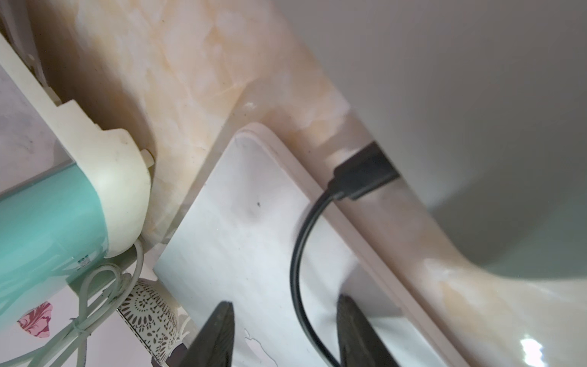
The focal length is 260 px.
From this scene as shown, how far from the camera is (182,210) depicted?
0.606 feet

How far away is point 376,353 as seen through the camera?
7.2 cm

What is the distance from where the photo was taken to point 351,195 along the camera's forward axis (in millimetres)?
72

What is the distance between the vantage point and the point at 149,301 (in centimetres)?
30.5

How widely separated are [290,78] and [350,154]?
28mm

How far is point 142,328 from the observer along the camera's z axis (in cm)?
28.7

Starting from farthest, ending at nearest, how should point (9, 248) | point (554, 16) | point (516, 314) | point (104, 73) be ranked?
1. point (104, 73)
2. point (9, 248)
3. point (516, 314)
4. point (554, 16)

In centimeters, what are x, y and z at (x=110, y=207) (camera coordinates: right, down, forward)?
(-10.9, 1.3, 14.9)

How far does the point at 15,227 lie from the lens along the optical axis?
0.11m

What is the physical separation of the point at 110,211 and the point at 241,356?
7.19 inches

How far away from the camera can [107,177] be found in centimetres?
13.3

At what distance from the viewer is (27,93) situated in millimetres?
120

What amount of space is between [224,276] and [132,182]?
7.9cm

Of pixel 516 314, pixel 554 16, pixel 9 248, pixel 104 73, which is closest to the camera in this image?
pixel 554 16

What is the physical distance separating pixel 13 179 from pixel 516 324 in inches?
7.99

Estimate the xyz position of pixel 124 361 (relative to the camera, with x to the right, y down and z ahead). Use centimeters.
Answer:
(-38.7, 37.9, 59.0)

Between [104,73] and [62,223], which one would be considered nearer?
[62,223]

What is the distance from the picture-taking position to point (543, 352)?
77 millimetres

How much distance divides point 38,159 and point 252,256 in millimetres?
115

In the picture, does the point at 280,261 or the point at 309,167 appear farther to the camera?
the point at 280,261

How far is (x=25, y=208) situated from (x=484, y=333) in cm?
19.0

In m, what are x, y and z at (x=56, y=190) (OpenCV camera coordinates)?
(-0.117, 0.003, 0.122)

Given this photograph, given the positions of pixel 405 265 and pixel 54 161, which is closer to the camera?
pixel 405 265
